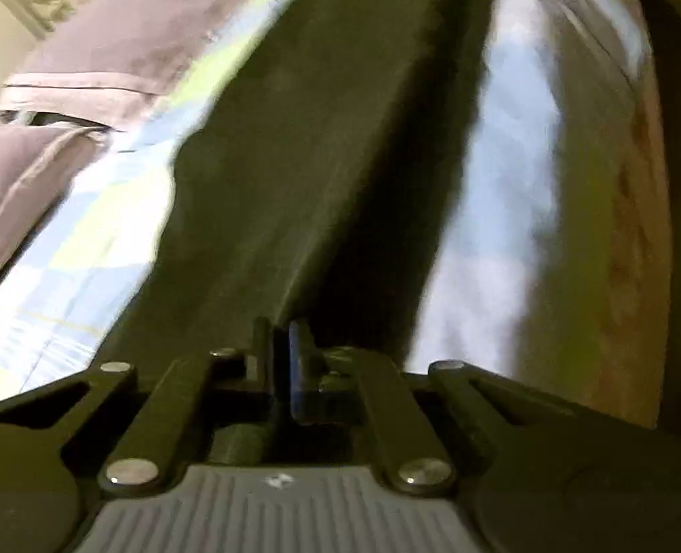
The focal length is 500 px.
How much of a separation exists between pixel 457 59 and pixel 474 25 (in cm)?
3.6

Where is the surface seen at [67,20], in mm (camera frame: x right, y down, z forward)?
(-598, -557, 877)

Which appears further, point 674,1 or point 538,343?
point 674,1

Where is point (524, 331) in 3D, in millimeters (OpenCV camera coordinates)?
(61, 19, 158)

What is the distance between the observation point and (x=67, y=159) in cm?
71.3

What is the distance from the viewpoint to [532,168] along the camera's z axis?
18.9 cm

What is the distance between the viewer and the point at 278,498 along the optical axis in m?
0.060

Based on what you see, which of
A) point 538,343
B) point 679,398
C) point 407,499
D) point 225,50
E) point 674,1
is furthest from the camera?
point 674,1

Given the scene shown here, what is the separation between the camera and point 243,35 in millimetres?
690

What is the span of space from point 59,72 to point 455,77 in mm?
841

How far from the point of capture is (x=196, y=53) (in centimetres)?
77.6

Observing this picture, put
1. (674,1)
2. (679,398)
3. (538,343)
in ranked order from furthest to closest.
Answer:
1. (674,1)
2. (679,398)
3. (538,343)

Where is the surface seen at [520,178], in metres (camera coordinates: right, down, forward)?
(0.073, -0.037, 0.189)

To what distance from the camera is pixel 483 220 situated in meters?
0.186

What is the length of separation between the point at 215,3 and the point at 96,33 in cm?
25.0

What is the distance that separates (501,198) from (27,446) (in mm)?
176

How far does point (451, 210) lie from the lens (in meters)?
0.196

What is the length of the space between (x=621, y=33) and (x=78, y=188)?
742mm

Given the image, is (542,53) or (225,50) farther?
(225,50)

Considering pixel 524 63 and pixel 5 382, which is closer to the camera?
pixel 524 63

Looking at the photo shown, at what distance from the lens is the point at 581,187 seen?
196 millimetres

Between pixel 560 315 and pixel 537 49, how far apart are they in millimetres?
146

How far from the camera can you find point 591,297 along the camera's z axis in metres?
0.180
